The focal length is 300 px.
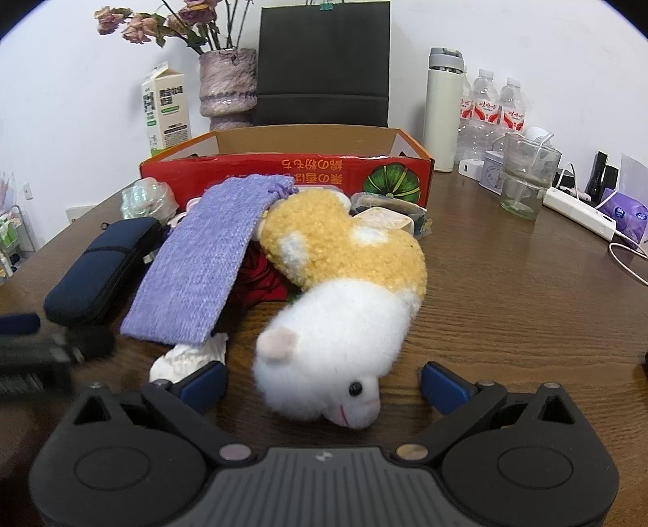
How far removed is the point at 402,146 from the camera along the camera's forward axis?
0.39 m

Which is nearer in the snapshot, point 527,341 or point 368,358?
point 368,358

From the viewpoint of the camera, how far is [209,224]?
18.6cm

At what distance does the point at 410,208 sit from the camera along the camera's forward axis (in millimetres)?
263

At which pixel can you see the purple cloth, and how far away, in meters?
(202, 271), 0.161 meters

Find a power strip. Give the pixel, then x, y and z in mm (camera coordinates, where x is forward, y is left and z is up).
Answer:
(579, 211), at (355, -421, 133)

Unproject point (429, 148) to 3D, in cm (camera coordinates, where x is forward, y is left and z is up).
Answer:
(47.8, -18.6, 25.8)

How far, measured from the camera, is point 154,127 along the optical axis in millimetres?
458

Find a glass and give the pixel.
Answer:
(526, 178)

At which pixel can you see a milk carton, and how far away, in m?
[166, 113], 0.448 m

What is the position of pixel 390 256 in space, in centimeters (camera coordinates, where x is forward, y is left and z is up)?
(14.9, -3.3, 1.8)

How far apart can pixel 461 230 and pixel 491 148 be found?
0.38 m

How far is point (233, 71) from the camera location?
0.46 m

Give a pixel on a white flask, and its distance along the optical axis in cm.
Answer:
[443,105], 41.7 cm

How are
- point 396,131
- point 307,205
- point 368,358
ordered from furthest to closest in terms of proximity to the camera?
1. point 396,131
2. point 307,205
3. point 368,358

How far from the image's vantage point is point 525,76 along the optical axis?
1.413 ft

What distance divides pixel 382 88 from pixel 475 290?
426mm

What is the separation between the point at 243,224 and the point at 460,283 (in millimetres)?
173

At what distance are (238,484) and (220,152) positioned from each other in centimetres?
55.2

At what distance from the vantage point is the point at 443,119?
0.43 meters

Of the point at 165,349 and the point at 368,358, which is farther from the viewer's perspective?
the point at 165,349

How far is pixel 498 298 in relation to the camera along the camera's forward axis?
21.6 cm

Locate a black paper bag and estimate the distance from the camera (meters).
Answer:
(324, 64), 0.440 meters
